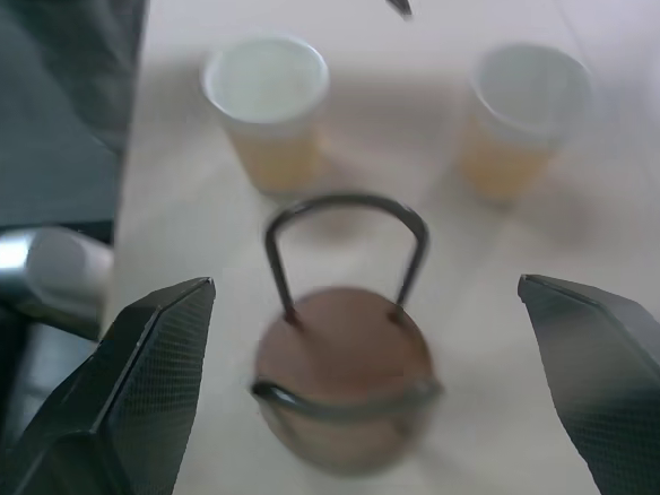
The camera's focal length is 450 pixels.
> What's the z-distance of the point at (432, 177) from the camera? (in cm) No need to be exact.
33cm.
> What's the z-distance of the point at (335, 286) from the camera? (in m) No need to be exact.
0.29m.
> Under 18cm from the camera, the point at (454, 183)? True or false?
False.
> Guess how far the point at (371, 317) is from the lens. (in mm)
279mm.
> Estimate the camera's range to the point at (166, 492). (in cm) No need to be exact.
7cm.
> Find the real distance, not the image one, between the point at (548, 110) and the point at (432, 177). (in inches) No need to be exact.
3in.
